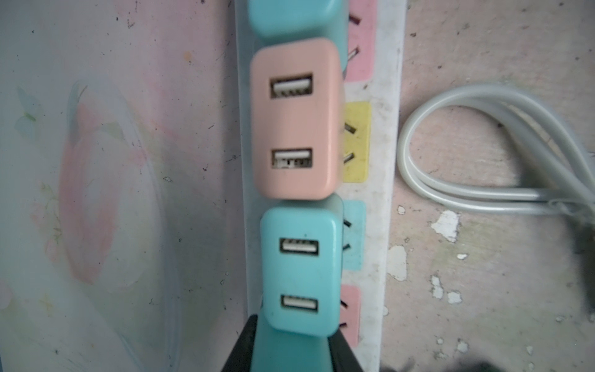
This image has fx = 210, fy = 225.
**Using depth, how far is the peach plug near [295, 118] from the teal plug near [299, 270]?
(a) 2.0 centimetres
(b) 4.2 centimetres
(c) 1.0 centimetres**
b

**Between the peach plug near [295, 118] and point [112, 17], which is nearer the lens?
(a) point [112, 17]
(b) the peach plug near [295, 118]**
b

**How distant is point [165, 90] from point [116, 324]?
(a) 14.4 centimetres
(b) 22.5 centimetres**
b

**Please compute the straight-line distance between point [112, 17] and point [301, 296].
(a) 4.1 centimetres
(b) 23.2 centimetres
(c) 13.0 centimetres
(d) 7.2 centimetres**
b

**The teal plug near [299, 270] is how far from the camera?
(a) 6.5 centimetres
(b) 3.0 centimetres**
a

